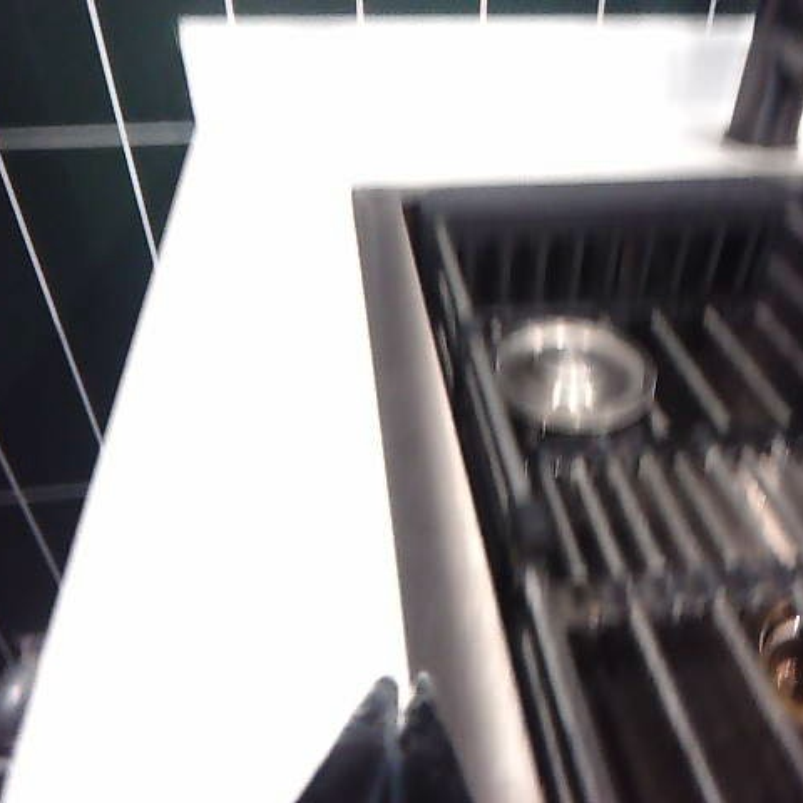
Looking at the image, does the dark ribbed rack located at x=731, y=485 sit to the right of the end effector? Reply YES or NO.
YES
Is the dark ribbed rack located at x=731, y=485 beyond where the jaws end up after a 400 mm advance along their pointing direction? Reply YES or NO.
NO
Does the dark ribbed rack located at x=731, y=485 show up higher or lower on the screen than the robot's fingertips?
higher
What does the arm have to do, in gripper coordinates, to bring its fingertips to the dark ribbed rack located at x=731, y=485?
right: 118 mm, down: 113 mm, forward: 209 mm
